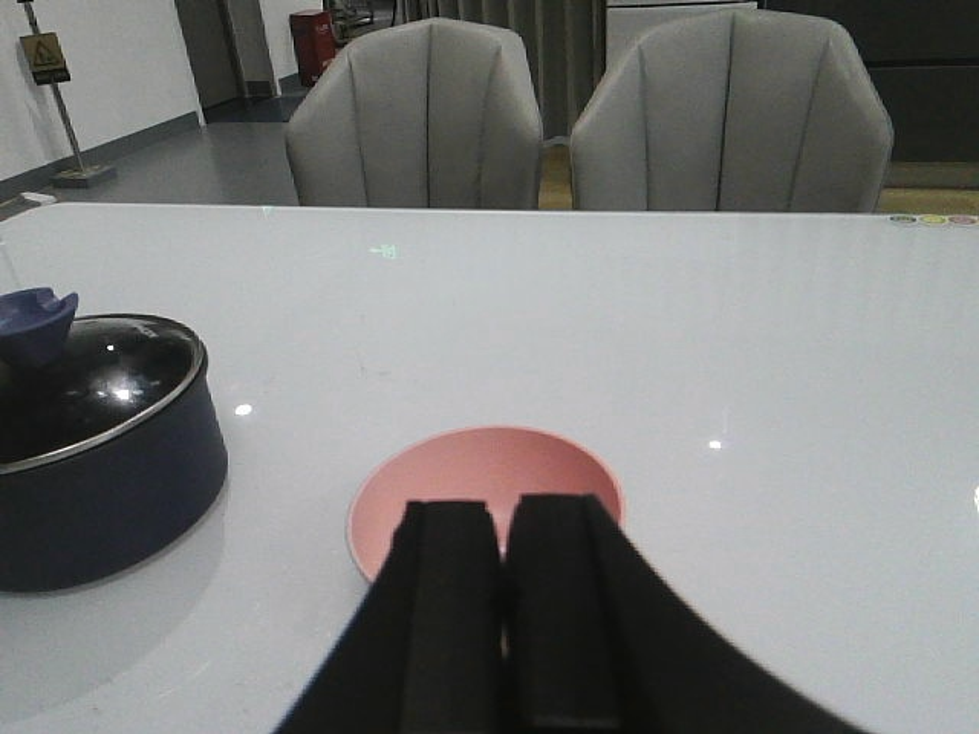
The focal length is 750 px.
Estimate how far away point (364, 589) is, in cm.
40.4
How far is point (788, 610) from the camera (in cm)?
37.6
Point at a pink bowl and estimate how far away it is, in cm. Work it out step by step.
Location: (485, 485)
Endpoints: (349, 519), (603, 463)
Apparent size = √((603 − 349)² + (519 − 463)²) = 260 px
Real size ≈ 13.5 cm
Depth = focal length × real size ÷ apparent size = 750 × 13.5 ÷ 260 = 38.9 cm
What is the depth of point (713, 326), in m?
0.64
